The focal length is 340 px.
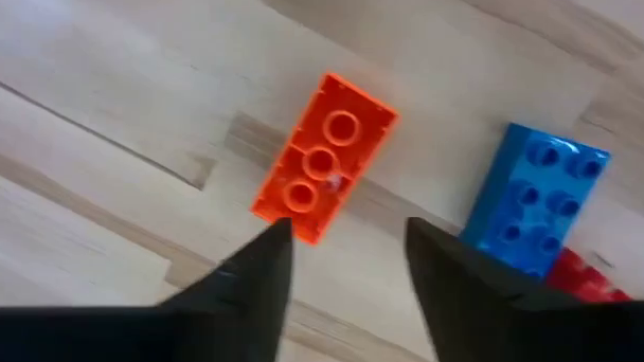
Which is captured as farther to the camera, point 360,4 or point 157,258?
point 157,258

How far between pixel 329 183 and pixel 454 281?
0.067 metres

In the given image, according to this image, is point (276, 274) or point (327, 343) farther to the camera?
point (327, 343)

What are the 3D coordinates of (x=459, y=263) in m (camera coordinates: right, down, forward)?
(0.031, 0.019, 0.078)

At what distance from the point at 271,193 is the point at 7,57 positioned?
13.7cm

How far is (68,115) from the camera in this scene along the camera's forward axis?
161 mm

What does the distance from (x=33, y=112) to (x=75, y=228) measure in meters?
0.060

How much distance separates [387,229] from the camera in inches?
6.43

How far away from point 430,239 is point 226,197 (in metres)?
0.106

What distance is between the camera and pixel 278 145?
0.513 ft

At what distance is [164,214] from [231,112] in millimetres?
63

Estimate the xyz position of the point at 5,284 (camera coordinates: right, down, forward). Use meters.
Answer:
(-0.178, 0.058, 0.194)

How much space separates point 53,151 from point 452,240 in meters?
0.185

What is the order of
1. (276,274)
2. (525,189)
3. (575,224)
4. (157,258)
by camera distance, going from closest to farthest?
(276,274) → (525,189) → (575,224) → (157,258)

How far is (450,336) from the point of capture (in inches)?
3.32

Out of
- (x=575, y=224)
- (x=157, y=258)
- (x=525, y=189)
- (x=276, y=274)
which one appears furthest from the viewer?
(x=157, y=258)

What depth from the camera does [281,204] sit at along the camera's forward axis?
14.2 centimetres

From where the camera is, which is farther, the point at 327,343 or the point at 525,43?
the point at 327,343

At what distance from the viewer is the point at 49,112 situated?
6.37 inches

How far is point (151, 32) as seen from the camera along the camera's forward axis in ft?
0.481

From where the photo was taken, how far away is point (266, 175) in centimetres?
16.1

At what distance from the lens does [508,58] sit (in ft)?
0.449

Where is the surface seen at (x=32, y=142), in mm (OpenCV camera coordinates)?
(-141, -19, 167)
